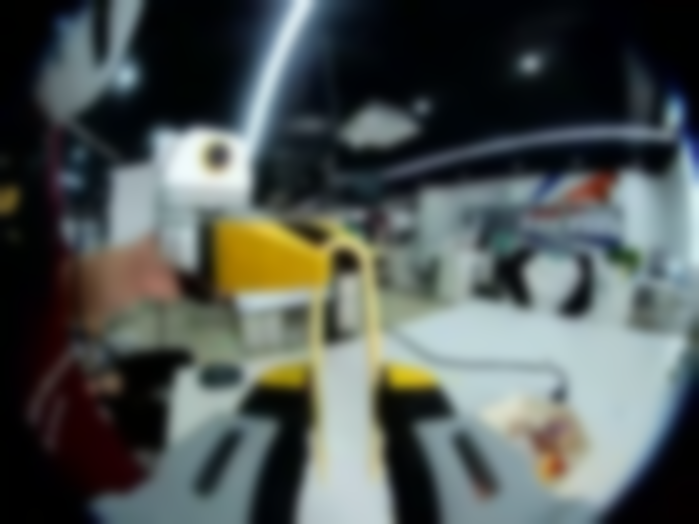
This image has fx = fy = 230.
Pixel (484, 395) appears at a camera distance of 31.6 cm.
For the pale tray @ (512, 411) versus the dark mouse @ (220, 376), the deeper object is the dark mouse.
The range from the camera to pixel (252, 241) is 7.8 cm.
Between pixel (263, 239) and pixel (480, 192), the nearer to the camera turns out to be pixel (263, 239).
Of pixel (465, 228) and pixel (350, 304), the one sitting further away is pixel (465, 228).
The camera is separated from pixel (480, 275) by 333.3 cm.
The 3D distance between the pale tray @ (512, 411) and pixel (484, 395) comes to 7.8 cm.
